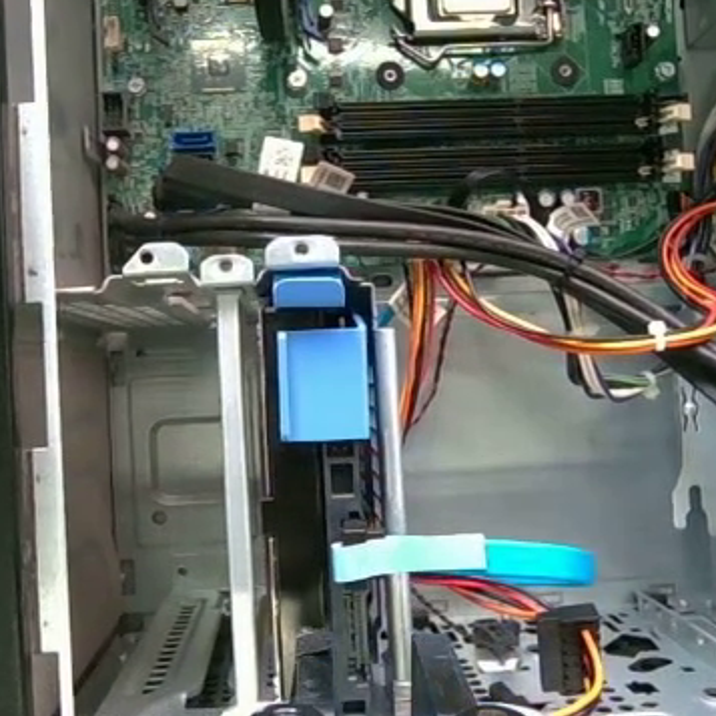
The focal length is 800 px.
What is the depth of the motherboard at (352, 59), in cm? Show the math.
Real span ~ 24.5 cm
Opposite edges: (101, 59), (676, 59)
Apparent span = 676 - 101 = 575 px
Depth = focal length * real span / apparent span = 800 * 24.5 / 575 = 34.1 cm
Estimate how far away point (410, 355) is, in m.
0.275
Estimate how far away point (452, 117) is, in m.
0.328
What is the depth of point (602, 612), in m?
0.337
